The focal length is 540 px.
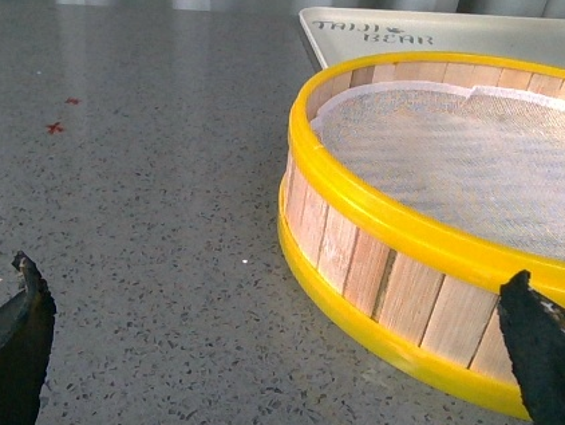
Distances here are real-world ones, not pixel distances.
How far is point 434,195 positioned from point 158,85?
26.1 centimetres

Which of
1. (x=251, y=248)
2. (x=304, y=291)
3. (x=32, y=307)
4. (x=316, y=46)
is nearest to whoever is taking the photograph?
(x=32, y=307)

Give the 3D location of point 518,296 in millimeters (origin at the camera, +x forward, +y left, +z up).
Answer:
(101, -42, -15)

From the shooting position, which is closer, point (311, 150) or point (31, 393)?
point (31, 393)

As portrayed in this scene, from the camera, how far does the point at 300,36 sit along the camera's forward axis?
1.938 feet

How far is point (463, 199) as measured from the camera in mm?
280

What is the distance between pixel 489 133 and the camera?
344 mm

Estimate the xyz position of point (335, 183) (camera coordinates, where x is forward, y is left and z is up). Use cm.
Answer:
(21.2, -2.0, 1.2)

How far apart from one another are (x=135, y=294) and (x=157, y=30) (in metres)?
0.419

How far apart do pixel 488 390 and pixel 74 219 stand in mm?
208

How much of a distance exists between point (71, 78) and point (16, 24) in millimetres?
185

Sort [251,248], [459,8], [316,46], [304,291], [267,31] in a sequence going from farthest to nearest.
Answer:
[459,8] → [267,31] → [316,46] → [251,248] → [304,291]

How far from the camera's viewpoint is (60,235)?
0.868 ft

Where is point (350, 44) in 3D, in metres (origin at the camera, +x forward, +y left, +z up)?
(0.580, -0.072, 0.181)

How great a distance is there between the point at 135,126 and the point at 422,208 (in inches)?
8.26

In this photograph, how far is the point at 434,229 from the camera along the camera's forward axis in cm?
18.8

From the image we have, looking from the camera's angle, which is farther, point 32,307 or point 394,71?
point 394,71

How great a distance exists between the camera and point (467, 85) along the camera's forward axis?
35.7 centimetres

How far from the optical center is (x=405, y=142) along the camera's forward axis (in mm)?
324

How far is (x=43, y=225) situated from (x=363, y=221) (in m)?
0.169

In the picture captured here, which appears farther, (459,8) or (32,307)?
(459,8)

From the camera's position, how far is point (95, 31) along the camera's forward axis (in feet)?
1.810

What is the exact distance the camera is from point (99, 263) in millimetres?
251
